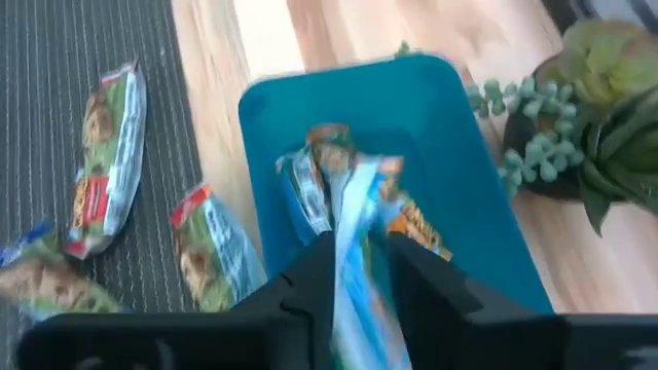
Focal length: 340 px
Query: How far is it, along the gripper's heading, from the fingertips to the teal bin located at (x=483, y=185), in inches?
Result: 3.1 inches
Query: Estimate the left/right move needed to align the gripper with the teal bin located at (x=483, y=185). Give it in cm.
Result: 7.4 centimeters to the right
